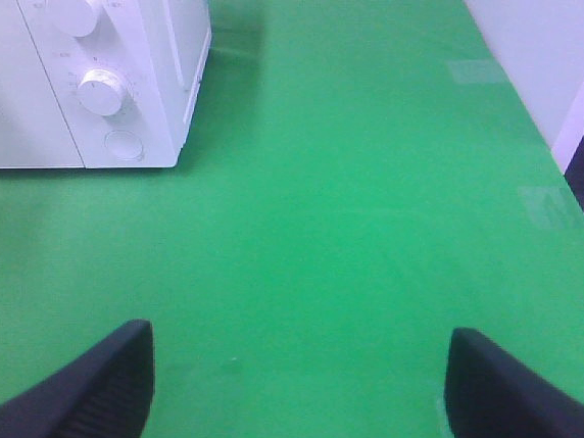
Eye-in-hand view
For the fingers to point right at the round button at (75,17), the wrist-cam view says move up.
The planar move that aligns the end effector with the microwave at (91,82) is 7 inches to the left and 1 inch up.
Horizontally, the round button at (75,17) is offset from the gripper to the left.
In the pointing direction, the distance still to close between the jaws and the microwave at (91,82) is 13 inches.
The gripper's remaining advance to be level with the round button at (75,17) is 13 inches.
